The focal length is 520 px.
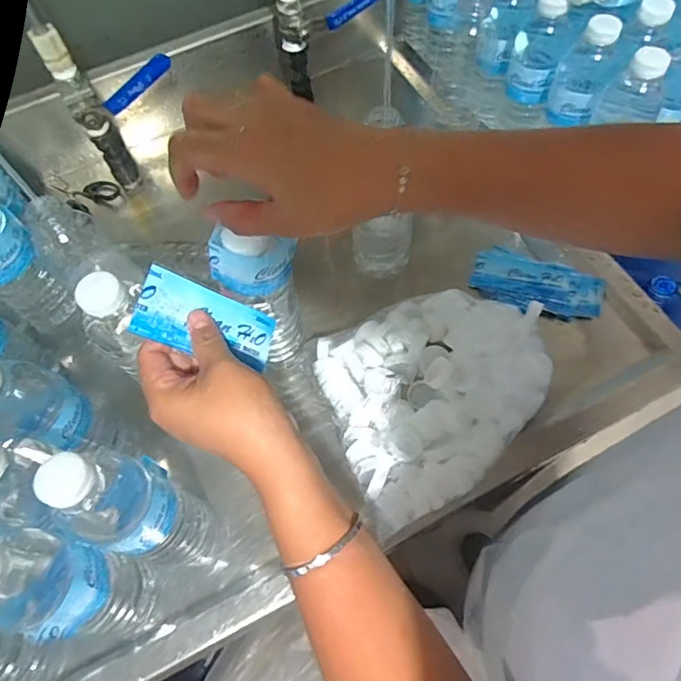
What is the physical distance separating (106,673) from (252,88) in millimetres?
465

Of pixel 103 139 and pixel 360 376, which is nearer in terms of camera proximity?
pixel 360 376

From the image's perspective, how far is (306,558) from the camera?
11.69 inches

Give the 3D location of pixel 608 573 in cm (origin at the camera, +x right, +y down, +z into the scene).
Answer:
(11.8, 10.3, 22.8)

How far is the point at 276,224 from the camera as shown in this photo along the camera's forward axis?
29.9cm

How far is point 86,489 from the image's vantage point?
30.7cm

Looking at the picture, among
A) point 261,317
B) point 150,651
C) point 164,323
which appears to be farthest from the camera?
point 150,651

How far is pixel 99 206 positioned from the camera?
0.66 meters

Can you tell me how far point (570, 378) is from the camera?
0.53m

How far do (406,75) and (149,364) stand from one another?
609mm

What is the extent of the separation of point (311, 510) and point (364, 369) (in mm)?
225

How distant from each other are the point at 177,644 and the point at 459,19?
75.9cm

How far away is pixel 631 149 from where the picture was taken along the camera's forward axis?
30.5 cm

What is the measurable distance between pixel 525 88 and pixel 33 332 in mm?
619

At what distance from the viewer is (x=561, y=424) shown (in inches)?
19.91

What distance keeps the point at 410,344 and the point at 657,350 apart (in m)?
0.25

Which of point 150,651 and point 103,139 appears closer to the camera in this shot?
point 150,651

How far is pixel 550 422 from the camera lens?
509 millimetres

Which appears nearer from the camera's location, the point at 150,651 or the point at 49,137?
the point at 150,651

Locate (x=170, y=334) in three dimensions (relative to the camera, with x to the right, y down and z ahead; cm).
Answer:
(-11.1, -0.4, 33.8)

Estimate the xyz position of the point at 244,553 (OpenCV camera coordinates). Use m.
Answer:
(-0.089, 0.196, 0.475)

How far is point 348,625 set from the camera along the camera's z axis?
0.29m

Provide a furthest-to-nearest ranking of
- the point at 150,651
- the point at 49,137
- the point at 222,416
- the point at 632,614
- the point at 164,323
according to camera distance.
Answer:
the point at 49,137 > the point at 150,651 > the point at 164,323 > the point at 222,416 > the point at 632,614
